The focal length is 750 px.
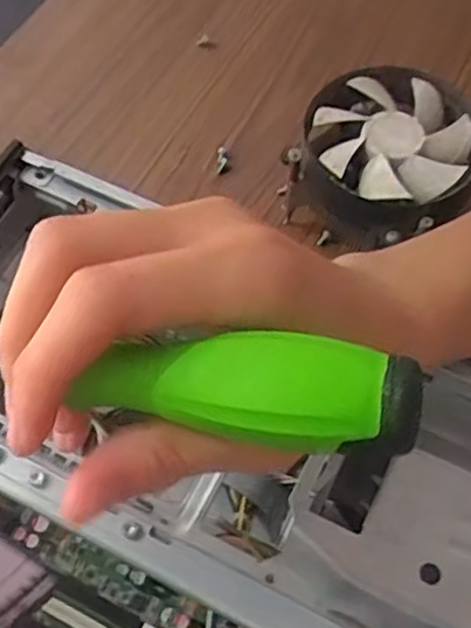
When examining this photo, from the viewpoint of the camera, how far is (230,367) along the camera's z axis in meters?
0.18

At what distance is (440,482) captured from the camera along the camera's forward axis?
0.30 m

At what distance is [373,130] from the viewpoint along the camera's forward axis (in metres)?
0.41

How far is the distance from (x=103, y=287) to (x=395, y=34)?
0.46 m

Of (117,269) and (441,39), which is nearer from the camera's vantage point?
(117,269)

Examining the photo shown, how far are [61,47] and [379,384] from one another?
0.43 meters

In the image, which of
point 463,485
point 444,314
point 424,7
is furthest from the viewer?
point 424,7

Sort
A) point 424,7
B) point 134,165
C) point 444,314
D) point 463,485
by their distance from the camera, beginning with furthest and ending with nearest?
point 424,7 → point 134,165 → point 463,485 → point 444,314

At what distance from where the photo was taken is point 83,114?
487 mm

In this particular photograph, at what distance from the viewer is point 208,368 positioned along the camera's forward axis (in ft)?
0.61

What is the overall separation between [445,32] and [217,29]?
6.86 inches

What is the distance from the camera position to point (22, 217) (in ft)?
1.14

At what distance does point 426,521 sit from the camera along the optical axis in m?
0.30

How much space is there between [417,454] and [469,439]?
0.03m

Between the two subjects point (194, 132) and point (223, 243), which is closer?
point (223, 243)

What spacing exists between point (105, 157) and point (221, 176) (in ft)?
0.24

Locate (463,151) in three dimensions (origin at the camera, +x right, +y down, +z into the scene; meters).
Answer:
(0.120, -0.086, 0.400)

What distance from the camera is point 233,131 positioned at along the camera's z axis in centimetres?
48.9

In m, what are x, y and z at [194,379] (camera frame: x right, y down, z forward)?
(-0.010, 0.016, 0.185)

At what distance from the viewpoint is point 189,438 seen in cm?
19.6

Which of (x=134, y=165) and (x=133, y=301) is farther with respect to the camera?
(x=134, y=165)

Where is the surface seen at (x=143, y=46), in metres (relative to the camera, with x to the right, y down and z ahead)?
(-0.064, -0.186, 0.523)

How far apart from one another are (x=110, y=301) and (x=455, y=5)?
1.529 ft
